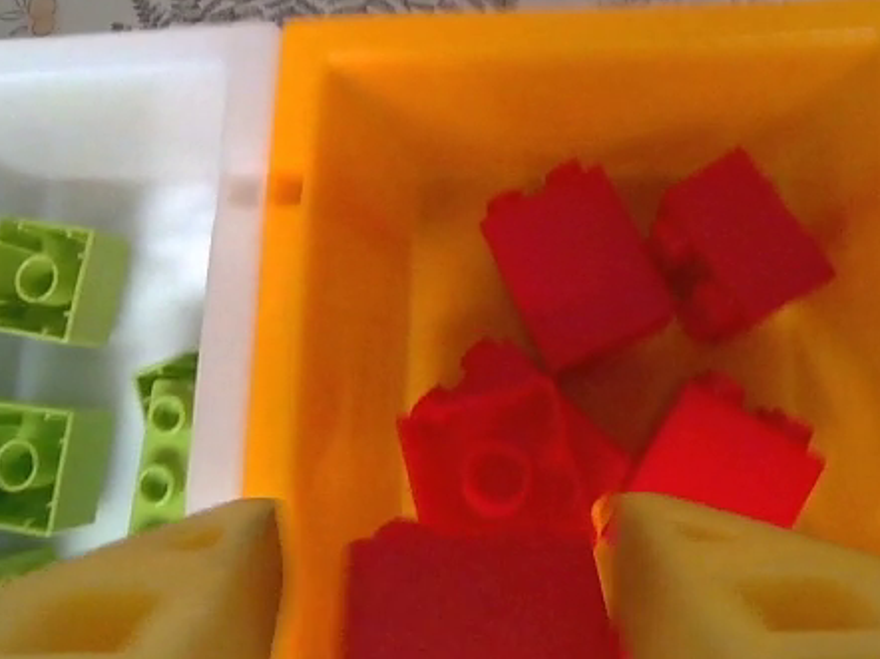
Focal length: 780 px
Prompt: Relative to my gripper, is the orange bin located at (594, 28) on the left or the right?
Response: right

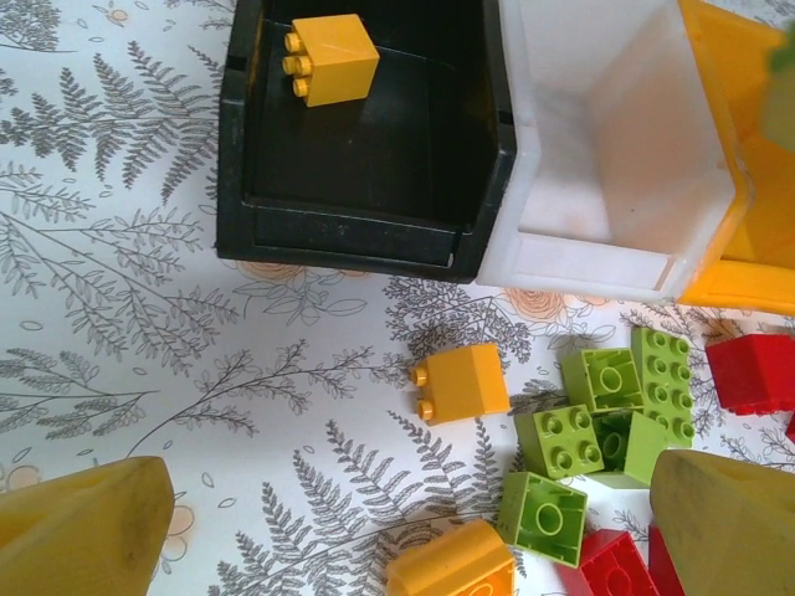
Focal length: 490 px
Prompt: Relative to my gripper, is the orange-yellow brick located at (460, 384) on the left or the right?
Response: right

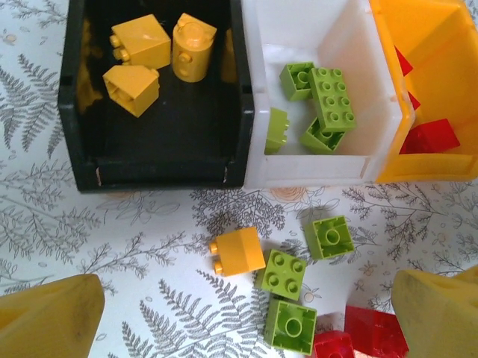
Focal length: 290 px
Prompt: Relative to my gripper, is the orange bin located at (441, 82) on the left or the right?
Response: right

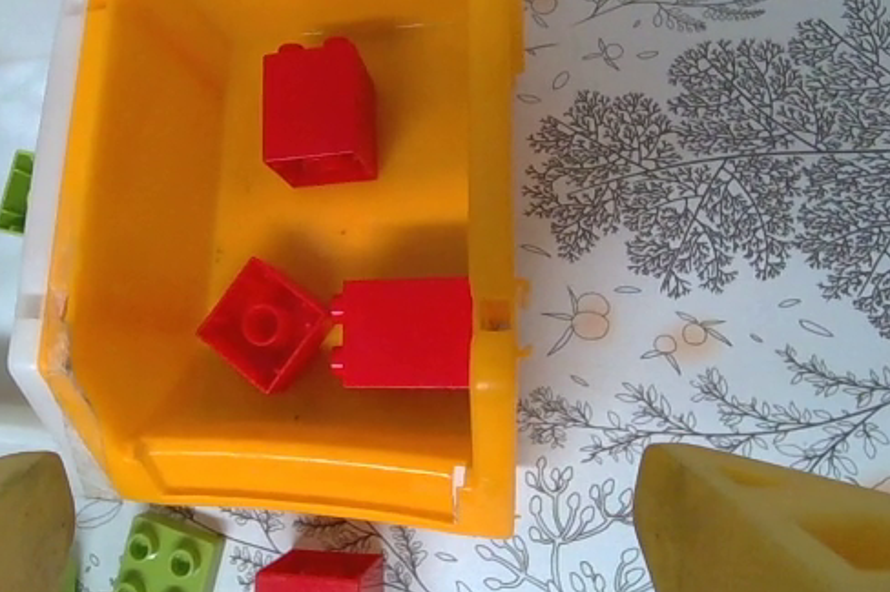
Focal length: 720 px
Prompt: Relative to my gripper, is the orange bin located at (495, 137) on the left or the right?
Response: right

